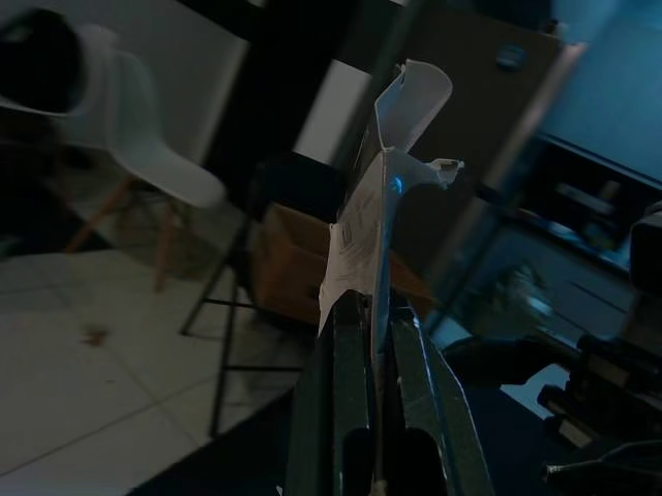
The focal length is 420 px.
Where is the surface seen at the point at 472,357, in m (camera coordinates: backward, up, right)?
(-0.235, -0.063, 0.076)

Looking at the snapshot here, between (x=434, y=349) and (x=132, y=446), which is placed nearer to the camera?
(x=434, y=349)

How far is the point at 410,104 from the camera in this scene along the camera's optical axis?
126 millimetres

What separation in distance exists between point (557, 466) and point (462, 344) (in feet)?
0.295

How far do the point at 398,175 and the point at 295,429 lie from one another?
0.063m

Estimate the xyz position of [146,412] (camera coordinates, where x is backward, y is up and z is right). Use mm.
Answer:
(-1014, -407, -462)

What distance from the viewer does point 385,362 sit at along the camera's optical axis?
8.0 centimetres

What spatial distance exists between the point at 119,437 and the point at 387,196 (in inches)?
41.96

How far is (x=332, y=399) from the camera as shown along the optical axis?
0.070 metres

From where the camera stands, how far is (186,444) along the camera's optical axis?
0.987 metres

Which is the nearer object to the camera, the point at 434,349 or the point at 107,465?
the point at 434,349

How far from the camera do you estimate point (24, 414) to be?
0.888 metres

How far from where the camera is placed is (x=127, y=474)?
876 mm

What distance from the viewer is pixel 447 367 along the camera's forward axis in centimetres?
7.7

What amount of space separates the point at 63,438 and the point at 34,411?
0.093 m

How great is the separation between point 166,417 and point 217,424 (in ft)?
0.417

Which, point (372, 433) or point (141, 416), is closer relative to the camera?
point (372, 433)

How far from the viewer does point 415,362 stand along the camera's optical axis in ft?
0.247

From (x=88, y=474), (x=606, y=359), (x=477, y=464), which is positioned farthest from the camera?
(x=88, y=474)

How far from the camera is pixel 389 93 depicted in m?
0.125

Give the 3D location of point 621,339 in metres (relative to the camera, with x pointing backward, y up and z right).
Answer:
(-0.214, -0.048, 0.145)

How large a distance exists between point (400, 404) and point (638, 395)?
176 mm

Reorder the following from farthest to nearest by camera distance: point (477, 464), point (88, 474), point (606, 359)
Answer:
point (88, 474) → point (606, 359) → point (477, 464)
